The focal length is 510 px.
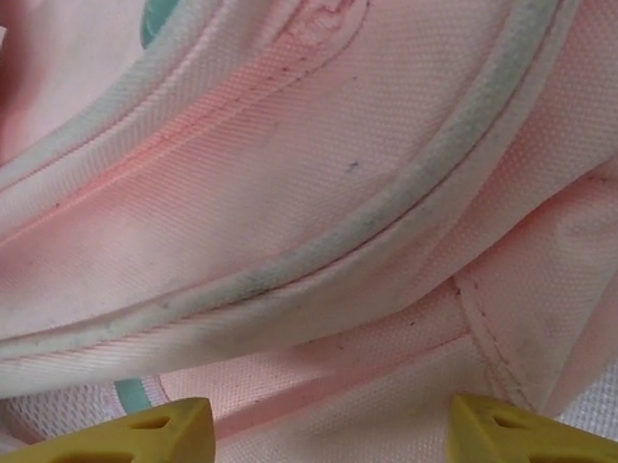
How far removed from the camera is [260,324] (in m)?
0.090

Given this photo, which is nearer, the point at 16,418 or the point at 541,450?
the point at 541,450

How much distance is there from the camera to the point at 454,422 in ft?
0.293

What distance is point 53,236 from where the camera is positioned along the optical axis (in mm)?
111

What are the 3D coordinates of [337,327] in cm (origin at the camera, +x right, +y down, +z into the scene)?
(0.5, 1.7, 9.3)

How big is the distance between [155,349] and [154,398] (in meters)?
0.026

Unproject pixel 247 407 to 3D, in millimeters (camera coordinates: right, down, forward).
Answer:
(-12, 36, 104)

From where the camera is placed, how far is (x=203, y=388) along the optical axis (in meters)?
0.108

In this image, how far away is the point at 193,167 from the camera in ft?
0.305

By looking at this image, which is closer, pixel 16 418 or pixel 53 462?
pixel 53 462

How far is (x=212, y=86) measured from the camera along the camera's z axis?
85 mm

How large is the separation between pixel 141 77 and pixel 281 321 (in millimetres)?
47

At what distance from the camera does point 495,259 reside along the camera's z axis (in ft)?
0.276

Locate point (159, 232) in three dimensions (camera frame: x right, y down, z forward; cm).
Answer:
(-2.8, 0.0, 9.6)

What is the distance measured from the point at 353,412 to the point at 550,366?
0.037 meters

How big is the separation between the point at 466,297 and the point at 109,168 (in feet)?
0.231

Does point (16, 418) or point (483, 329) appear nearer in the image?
point (483, 329)

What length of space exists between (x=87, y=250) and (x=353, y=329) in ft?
0.184

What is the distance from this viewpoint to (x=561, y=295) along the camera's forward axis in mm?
81

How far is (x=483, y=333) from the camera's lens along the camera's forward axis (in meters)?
0.086
